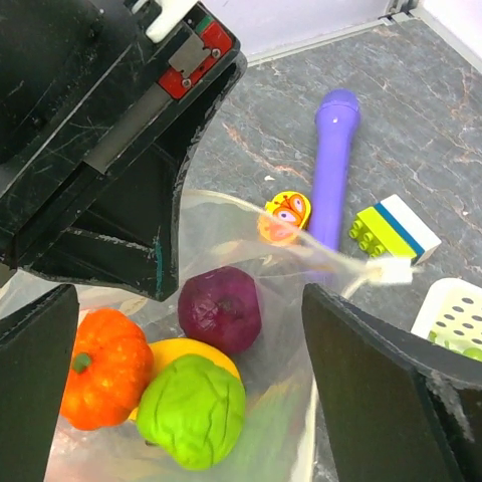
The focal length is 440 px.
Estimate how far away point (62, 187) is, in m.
0.130
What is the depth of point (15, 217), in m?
0.121
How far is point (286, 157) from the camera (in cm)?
50.0
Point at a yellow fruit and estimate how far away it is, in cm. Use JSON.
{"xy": [171, 345], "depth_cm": 32.3}
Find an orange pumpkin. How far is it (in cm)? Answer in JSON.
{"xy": [109, 376], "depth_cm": 28.3}
